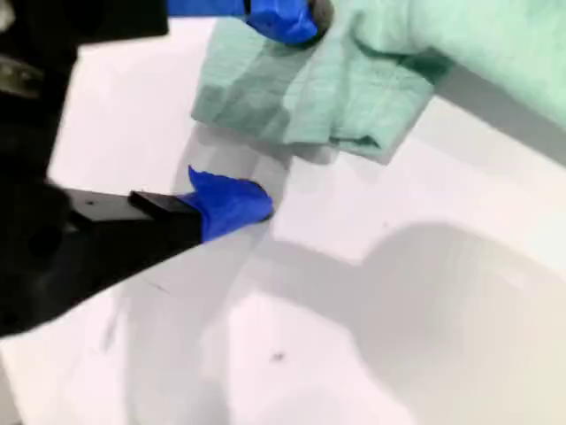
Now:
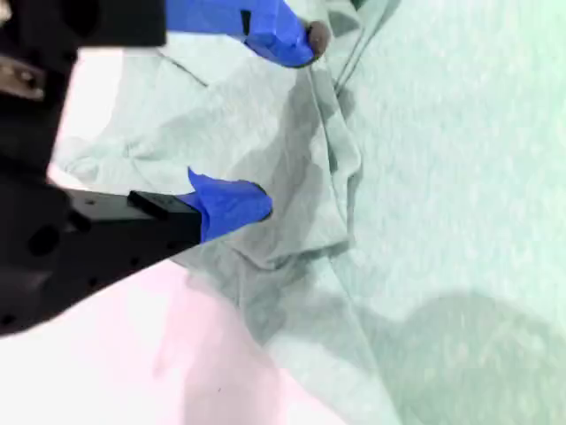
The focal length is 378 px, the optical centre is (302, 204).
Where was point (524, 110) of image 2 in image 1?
out of view
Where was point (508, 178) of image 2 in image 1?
out of view
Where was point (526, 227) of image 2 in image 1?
out of view
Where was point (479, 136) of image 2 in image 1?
out of view
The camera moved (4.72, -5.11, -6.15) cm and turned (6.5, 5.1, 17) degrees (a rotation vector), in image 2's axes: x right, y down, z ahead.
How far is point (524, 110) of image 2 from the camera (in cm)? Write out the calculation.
Same point in image 1: out of view, so can't triangulate
Estimated depth ≈ 12.4 cm
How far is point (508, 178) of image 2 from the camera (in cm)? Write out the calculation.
Same point in image 1: out of view, so can't triangulate
Estimated depth ≈ 12.5 cm
